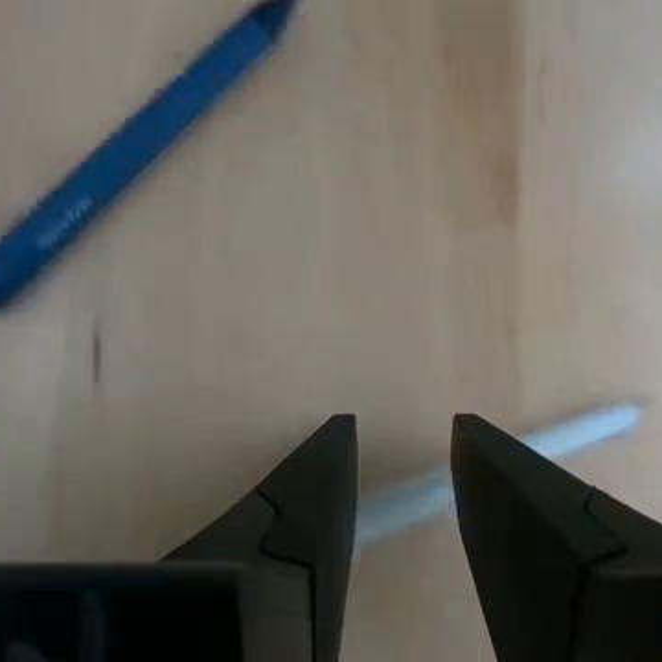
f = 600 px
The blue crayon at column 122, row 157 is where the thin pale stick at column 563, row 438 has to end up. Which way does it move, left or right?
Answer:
left
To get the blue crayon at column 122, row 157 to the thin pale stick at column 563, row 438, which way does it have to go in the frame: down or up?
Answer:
down
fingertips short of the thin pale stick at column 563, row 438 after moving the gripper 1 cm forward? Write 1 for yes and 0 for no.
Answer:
1
